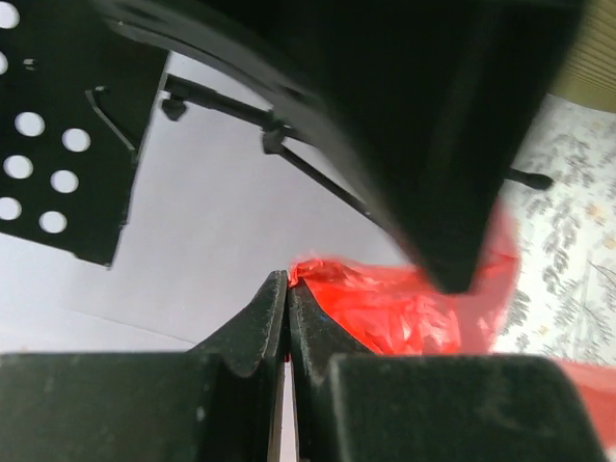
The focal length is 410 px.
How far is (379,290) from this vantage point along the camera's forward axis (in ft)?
0.541

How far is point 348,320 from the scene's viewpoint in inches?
6.19

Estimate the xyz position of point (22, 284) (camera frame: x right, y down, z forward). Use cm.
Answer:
(-38.8, 7.3, 53.2)

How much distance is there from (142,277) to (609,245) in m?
0.560

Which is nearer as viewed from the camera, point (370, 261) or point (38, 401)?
point (38, 401)

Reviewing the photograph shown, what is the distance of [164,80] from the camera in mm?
383

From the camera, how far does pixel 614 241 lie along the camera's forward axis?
390 millimetres

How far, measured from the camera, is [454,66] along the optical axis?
3.64 inches

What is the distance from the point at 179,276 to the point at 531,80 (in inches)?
22.21

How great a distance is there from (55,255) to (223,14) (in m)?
0.585

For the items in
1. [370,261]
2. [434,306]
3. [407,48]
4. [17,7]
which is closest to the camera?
[407,48]

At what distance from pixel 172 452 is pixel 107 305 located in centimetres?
61.2

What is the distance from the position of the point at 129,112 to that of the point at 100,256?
14.5 cm

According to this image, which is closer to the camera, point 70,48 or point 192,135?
point 70,48

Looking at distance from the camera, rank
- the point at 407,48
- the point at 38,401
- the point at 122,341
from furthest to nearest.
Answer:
the point at 122,341, the point at 407,48, the point at 38,401

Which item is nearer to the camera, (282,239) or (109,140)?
(109,140)

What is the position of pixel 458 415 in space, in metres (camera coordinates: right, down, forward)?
(0.011, 0.014, 0.031)

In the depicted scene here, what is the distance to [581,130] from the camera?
459 mm

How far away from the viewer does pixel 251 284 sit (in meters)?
0.626

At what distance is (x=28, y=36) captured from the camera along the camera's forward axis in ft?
1.181

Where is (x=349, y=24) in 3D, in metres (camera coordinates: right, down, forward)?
(0.008, -0.041, 0.081)

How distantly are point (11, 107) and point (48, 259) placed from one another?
245mm

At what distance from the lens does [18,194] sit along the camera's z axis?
15.13 inches
